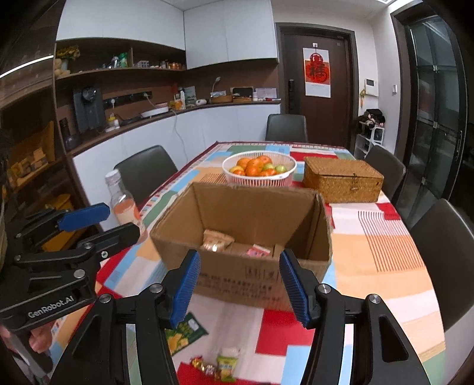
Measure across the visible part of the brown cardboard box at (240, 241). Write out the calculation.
Physical span ≈ 19.6 cm
Edges: (237, 303), (244, 186)
Span in pixels = √((244 - 237)² + (303 - 186)²) = 117 px
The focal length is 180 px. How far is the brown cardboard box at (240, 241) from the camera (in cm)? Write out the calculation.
Depth = focal length × physical span / span in pixels = 180 × 19.6 / 117 = 30.2 cm
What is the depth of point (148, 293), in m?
0.071
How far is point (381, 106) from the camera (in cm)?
144.8
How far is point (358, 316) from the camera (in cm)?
6.2
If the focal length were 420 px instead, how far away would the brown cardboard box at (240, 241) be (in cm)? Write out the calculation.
Depth = focal length × physical span / span in pixels = 420 × 19.6 / 117 = 70.4 cm
